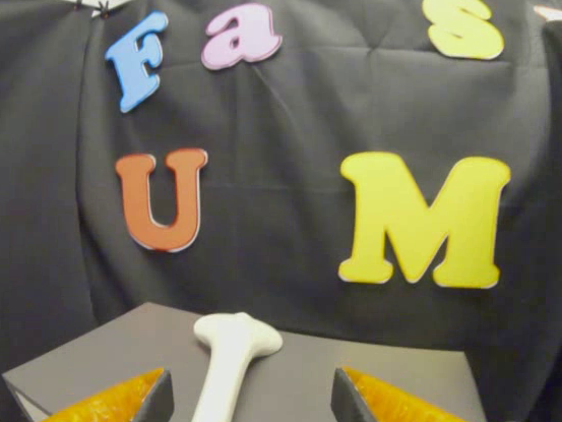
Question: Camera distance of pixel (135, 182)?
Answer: roughly 76.0 cm

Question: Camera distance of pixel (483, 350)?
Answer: roughly 55.4 cm

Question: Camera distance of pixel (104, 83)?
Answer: roughly 79.5 cm

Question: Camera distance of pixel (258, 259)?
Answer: roughly 69.2 cm

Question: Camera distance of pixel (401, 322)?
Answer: roughly 61.2 cm

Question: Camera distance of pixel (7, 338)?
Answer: roughly 54.1 cm

